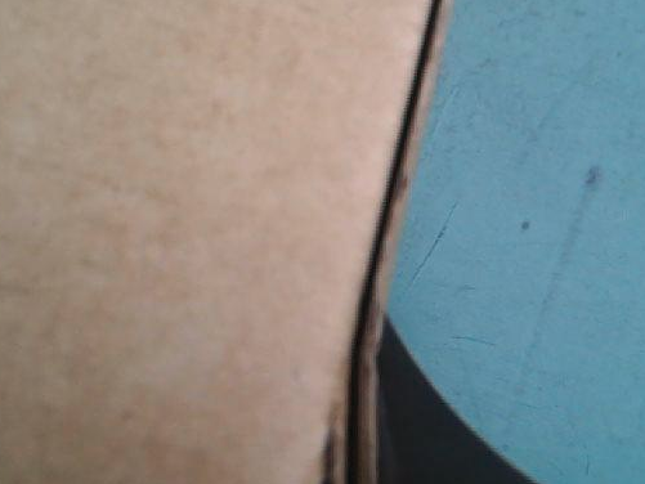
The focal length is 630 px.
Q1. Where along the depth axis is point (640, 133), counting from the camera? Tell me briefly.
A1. The camera is 287 millimeters from point (640, 133).

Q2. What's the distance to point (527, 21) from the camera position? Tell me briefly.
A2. I'd say 287 millimeters.

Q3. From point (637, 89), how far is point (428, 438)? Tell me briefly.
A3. 263 millimeters or so.

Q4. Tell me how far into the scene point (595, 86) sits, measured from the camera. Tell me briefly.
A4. 287 millimeters, roughly.

